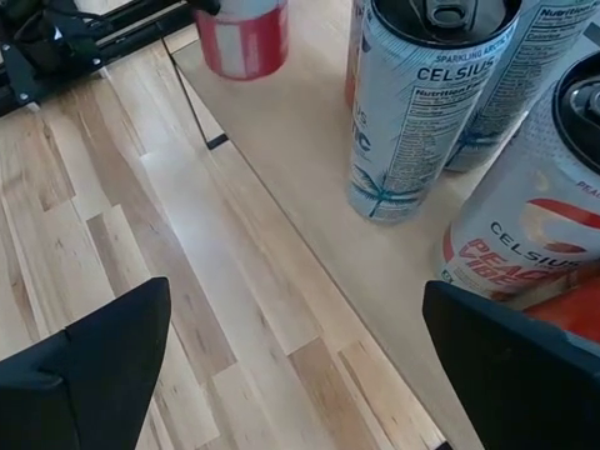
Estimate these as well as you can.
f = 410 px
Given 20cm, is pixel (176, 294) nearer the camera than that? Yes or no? no
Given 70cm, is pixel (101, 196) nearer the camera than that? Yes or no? yes
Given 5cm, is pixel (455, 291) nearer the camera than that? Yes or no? no
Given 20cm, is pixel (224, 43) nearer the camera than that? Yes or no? no
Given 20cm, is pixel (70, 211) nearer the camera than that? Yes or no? no
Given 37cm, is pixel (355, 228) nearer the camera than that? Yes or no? yes
